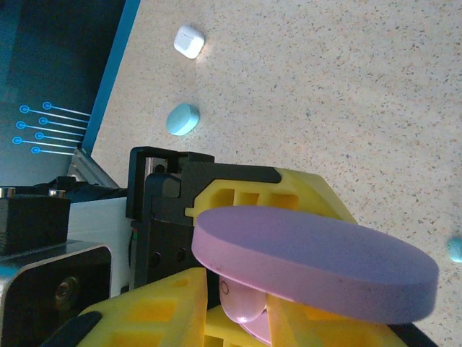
For the pale purple earbud, give the up-or-down offset from the gripper's boresight in the wrist image. (in centimetres)
0.7 cm down

How far forward is the white case at 188,41, measured from the fingertips along where the gripper points? (in centimetres)
About 43.6 cm

Which way to the white case at 188,41 from the tool tip, left or right?
Left

Quick sanity check: is the teal oval case at 182,119 closer than 70 cm to the end effector tips?
Yes

Estimate the left/right move needed to align the gripper with the lid. (in centimetres)
1.6 cm right

